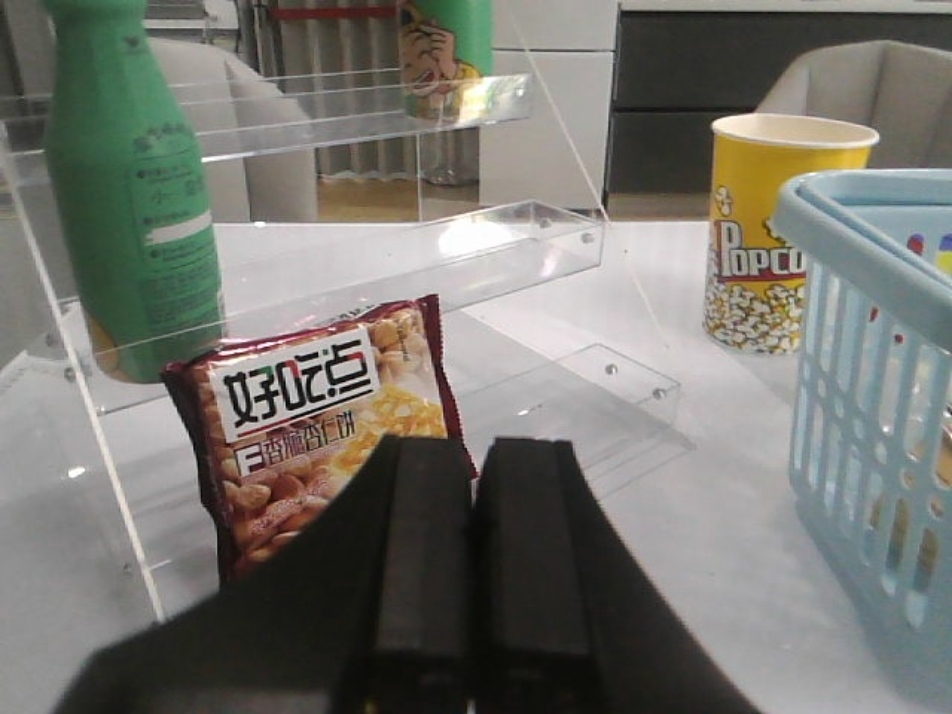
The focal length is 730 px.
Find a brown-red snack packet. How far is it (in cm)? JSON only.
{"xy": [286, 412], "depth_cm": 34.4}
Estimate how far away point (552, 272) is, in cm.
50.2
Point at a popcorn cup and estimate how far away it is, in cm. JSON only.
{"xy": [754, 290], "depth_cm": 58.9}
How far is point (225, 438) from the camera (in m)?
0.330
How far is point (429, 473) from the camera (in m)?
0.104
